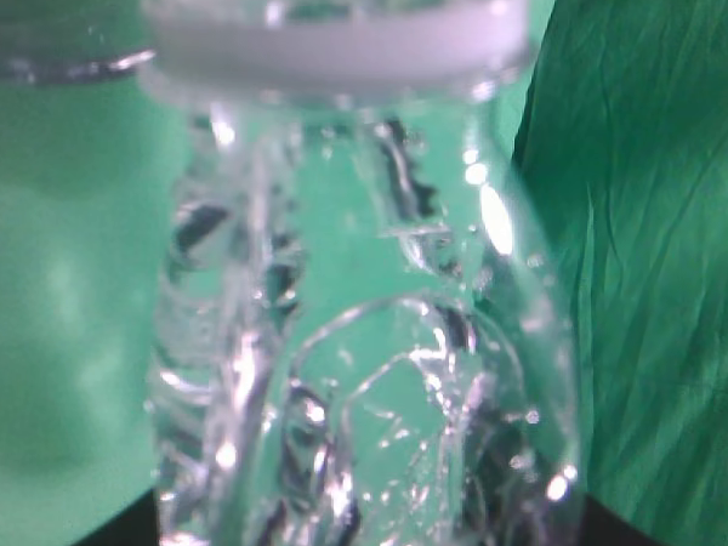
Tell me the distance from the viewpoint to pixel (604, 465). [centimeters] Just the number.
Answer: 36.8
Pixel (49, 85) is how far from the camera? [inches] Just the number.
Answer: 5.2
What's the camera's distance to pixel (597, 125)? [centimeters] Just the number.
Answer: 41.8
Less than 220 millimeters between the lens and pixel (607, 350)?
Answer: No.
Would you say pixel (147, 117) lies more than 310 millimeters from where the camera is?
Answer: No.
